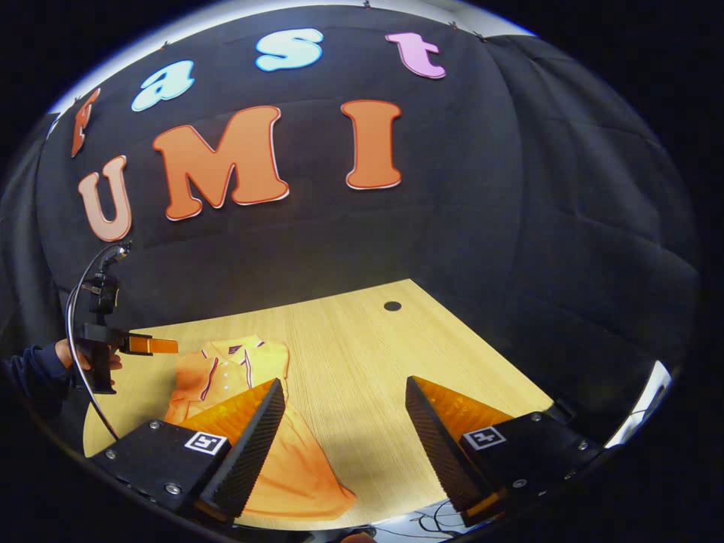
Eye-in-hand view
closer one? the spot at pixel (507, 421) / the spot at pixel (536, 289) spot at pixel (507, 421)
closer one? the spot at pixel (332, 411) / the spot at pixel (219, 170) spot at pixel (332, 411)
how far away is the spot at pixel (544, 301) from the camera in this shot
Measure in cm. Digits only. 60.0
Work out how far the spot at pixel (501, 144) is from the camera's viewpoint. Measure in cm. Digits only. 54.8
How far off is the spot at pixel (544, 301) from the spot at pixel (357, 114), in cm? Digits only. 83.7
Tell me how far into the scene the spot at pixel (357, 114) sits, measured from the camera. Measure in cm. Digits only. 54.7
